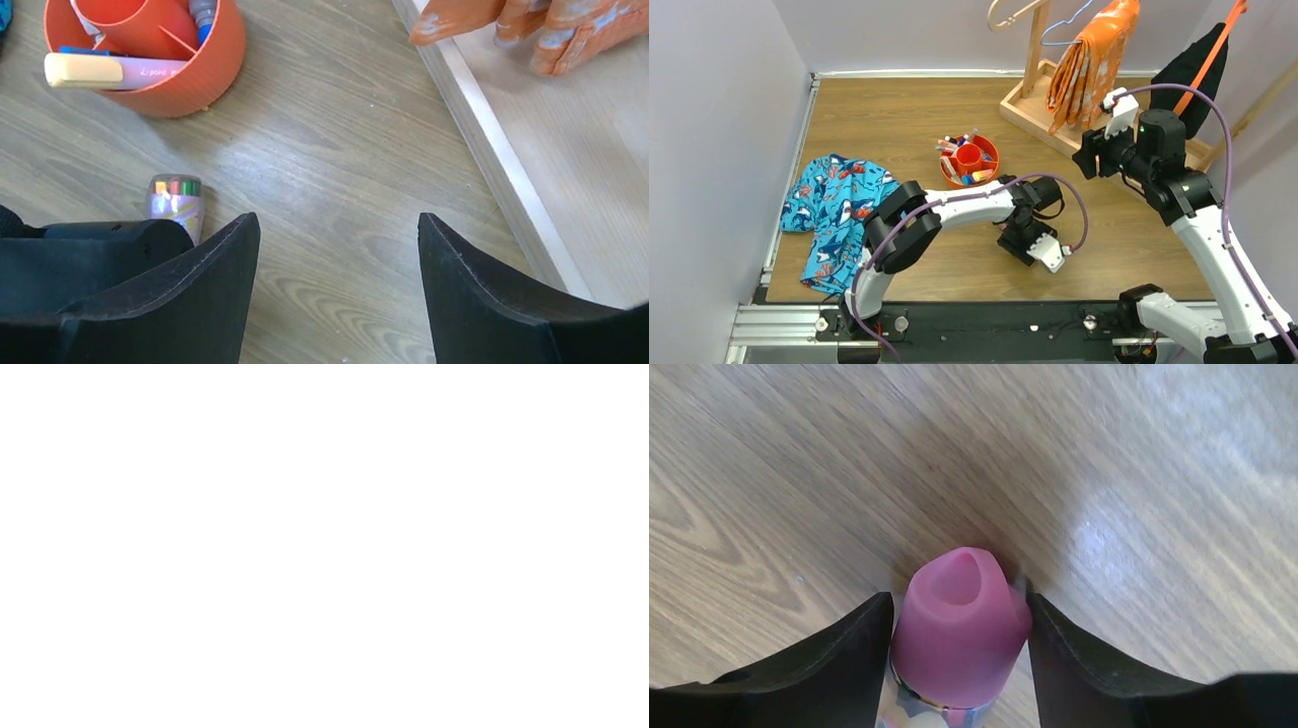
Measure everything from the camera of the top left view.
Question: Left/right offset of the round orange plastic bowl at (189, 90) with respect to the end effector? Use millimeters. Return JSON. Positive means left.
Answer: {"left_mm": 131}

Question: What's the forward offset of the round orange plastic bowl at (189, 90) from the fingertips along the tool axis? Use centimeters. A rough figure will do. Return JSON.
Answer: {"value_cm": 20}

